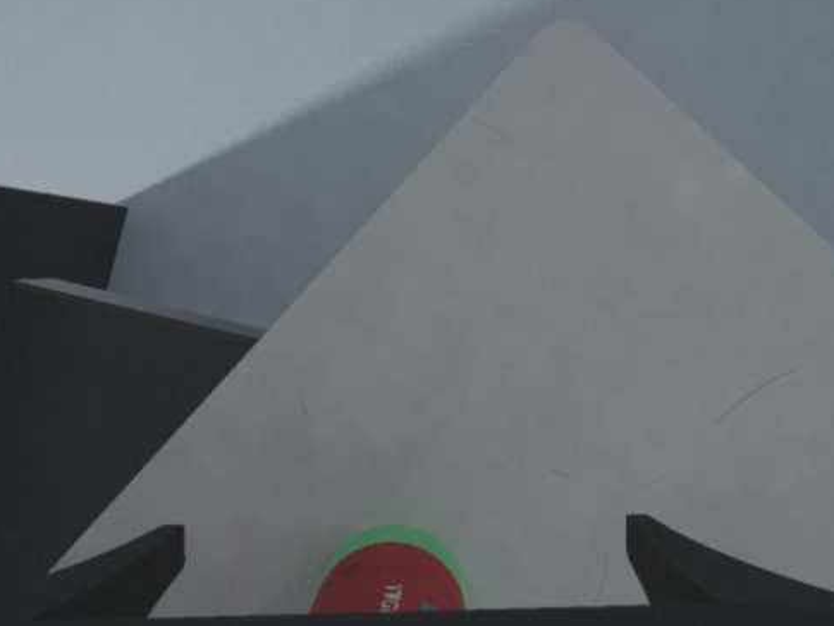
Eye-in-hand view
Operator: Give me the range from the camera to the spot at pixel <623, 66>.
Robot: 24.1 cm
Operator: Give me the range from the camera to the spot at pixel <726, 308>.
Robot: 24.1 cm
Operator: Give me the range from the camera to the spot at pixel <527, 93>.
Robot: 24.0 cm
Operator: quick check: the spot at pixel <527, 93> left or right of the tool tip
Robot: right
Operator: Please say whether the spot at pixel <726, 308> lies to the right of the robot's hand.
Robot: yes
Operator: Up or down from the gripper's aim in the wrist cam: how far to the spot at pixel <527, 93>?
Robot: up by 11.5 cm
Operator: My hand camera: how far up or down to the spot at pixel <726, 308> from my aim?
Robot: up by 3.2 cm
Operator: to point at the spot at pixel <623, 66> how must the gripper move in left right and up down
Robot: right by 7.3 cm; up by 12.6 cm
